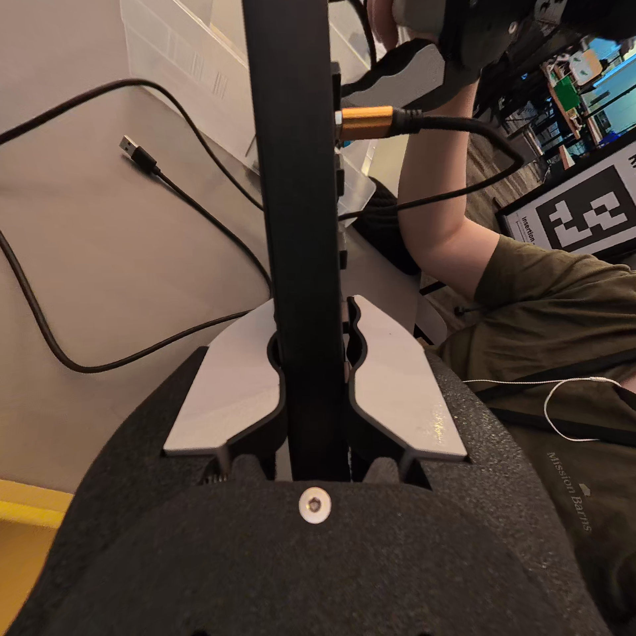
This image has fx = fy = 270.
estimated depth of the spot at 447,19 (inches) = 6.8
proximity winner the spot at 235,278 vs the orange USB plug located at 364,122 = orange USB plug located at 364,122
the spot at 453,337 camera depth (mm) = 478
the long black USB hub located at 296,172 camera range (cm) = 7.2
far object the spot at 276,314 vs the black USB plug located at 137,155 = black USB plug located at 137,155
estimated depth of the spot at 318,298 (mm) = 81
